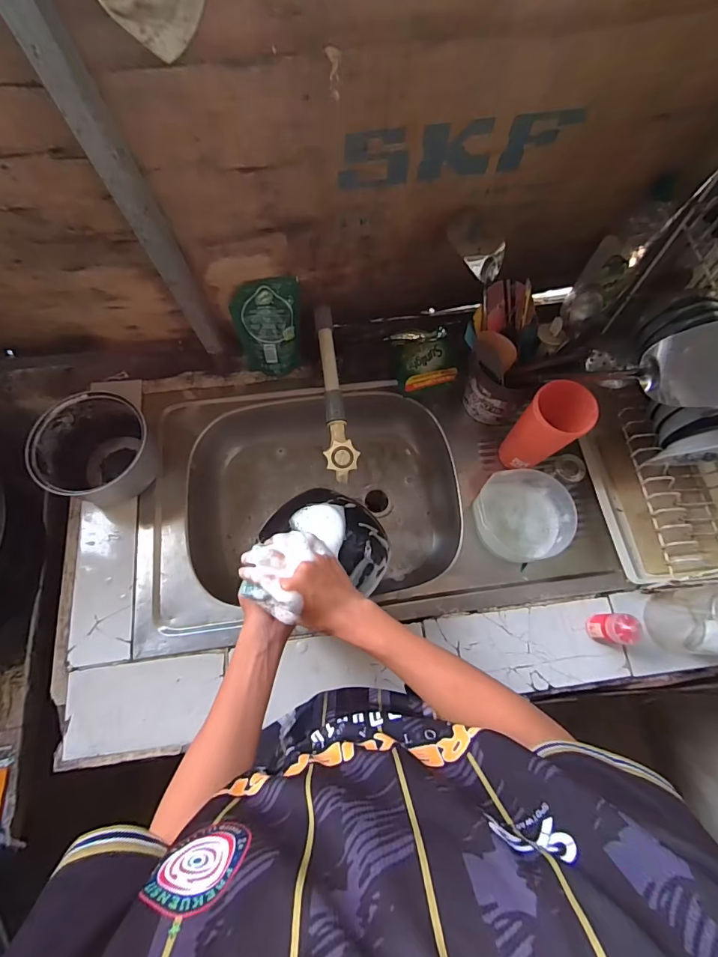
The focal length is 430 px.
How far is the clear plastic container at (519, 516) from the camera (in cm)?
70.0
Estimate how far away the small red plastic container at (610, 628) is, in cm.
62.4
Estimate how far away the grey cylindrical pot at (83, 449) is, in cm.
71.0
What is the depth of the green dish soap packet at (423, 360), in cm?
80.9
